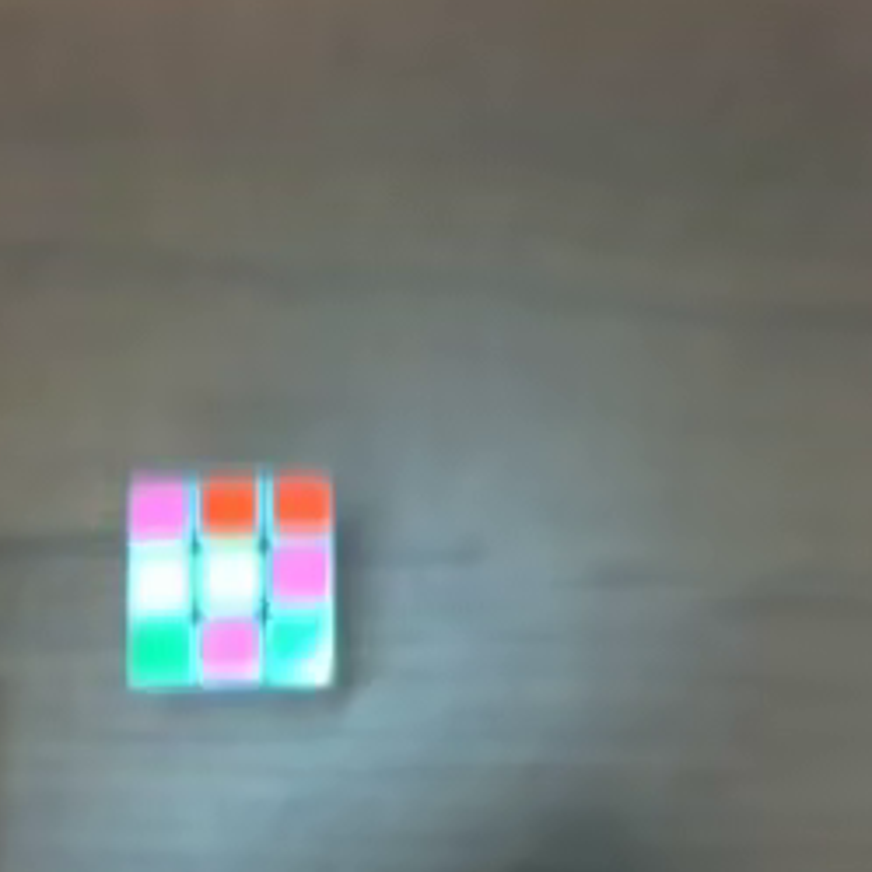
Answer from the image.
Operator: Could you estimate how far the colour-tiled puzzle cube is from the camera?
(A) 0.661m
(B) 0.305m
Robot: B
Operator: Would you mind estimating how wide the colour-tiled puzzle cube is?
(A) 0.039m
(B) 0.019m
(C) 0.027m
(D) 0.056m
Robot: D
